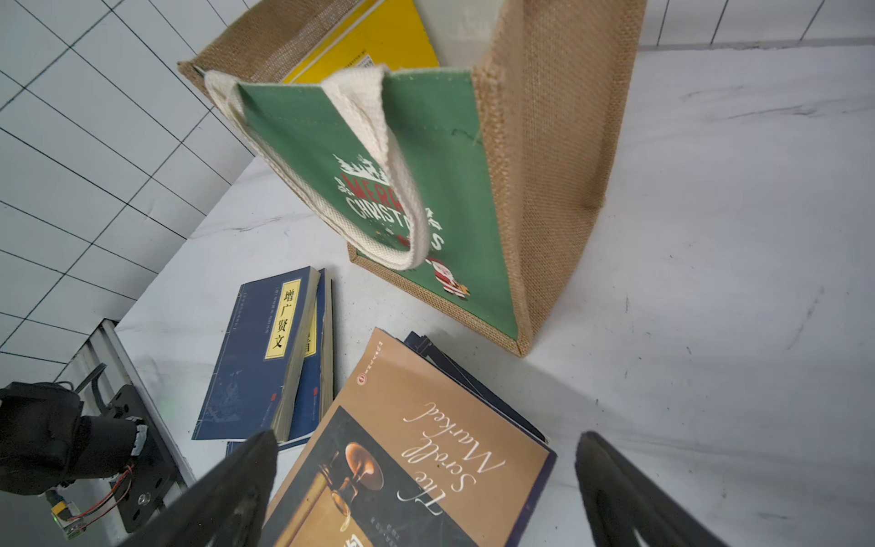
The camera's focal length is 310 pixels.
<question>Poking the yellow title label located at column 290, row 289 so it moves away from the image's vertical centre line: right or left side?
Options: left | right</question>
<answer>right</answer>
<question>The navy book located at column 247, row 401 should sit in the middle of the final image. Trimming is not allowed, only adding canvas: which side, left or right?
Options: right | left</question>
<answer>left</answer>
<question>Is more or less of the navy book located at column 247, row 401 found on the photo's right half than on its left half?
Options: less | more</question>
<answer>less</answer>
